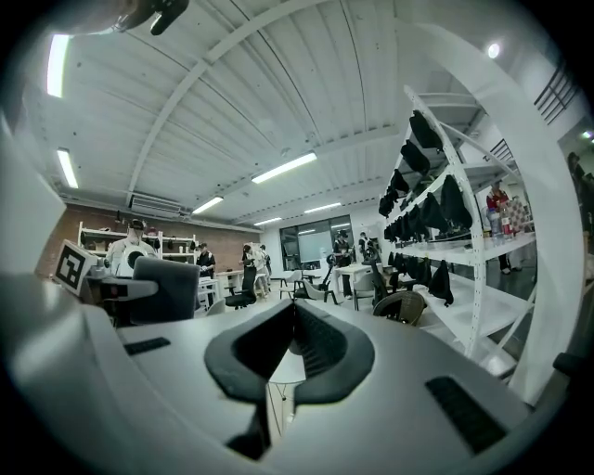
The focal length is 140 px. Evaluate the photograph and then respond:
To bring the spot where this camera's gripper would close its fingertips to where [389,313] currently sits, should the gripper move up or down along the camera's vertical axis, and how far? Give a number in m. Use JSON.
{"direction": "down", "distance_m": 0.788}

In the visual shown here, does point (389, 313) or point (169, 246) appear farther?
point (169, 246)

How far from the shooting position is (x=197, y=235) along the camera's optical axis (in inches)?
159.19

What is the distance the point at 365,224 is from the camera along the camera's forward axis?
4725mm

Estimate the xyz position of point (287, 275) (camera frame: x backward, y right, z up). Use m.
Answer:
(-4.898, -0.344, -1.576)

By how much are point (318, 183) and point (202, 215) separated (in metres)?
4.06

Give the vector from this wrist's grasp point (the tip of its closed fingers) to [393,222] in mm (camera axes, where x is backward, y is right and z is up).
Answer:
(-1559, 1305, 178)

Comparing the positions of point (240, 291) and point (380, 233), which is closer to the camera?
point (240, 291)

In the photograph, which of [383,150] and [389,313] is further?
[383,150]

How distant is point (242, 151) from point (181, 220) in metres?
3.17

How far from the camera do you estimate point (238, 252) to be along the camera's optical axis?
5348 millimetres

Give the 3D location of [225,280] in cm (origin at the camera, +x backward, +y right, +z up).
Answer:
(-450.2, -255.0, -175.4)

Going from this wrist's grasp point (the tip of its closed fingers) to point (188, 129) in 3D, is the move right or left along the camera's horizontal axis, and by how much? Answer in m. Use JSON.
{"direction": "left", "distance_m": 1.481}

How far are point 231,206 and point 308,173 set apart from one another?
271.5cm

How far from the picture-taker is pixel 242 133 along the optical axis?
1703mm

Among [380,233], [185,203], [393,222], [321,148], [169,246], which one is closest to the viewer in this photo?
[393,222]

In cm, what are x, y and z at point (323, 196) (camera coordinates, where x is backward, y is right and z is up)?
(-405.5, 79.5, 105.3)

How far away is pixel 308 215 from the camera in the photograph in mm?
4911

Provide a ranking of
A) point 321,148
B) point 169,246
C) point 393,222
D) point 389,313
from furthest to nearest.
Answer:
point 169,246 → point 321,148 → point 393,222 → point 389,313

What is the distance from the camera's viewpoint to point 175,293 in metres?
0.21

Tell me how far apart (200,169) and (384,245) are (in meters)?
5.67

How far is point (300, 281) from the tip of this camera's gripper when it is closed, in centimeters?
236.2

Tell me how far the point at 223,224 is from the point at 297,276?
11.153 feet

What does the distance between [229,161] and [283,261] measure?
3.71m

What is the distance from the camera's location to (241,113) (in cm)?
138.6

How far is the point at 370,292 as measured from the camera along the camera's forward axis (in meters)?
1.81

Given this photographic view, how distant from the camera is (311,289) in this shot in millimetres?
1845
